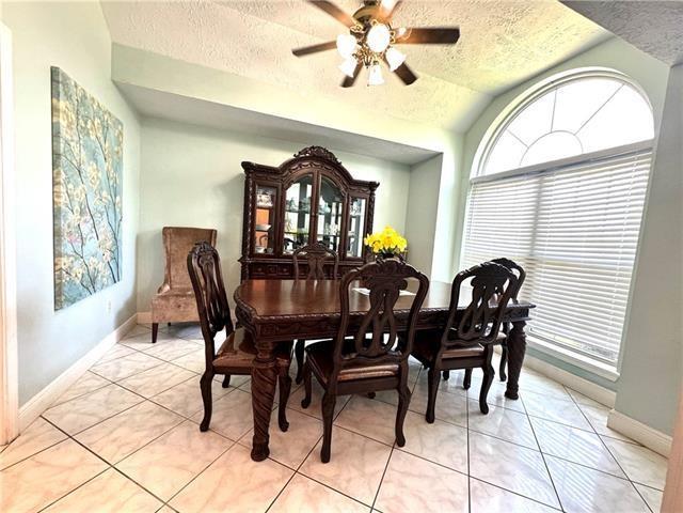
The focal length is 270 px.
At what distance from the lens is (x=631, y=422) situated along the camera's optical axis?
67.6 inches

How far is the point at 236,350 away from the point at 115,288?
5.96 feet

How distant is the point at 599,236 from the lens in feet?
7.22

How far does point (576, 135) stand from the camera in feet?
8.05

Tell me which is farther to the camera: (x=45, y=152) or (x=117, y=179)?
(x=117, y=179)

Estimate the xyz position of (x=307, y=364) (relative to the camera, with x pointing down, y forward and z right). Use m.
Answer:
(0.66, 1.67, -0.21)

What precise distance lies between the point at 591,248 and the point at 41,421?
3950 mm

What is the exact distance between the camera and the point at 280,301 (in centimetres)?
157

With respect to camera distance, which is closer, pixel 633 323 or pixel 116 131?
pixel 633 323

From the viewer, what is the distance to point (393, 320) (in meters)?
1.39

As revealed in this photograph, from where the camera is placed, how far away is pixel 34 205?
1.49 metres

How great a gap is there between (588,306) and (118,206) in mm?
4195

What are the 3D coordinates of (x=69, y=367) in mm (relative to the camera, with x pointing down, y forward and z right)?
(768, 1889, -1888)

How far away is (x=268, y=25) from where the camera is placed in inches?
87.6

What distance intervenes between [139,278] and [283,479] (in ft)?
9.45

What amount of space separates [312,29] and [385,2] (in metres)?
1.06

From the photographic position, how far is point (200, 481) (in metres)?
1.22

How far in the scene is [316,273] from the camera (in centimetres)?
272

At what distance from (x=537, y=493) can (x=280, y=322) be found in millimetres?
1455

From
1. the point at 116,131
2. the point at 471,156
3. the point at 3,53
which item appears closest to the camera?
the point at 3,53

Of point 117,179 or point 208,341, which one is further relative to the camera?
point 117,179

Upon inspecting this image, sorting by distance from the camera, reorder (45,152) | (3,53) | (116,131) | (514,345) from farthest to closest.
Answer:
(116,131) → (514,345) → (45,152) → (3,53)

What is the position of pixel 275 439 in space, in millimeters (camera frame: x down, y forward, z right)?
(1020, 1514, -366)
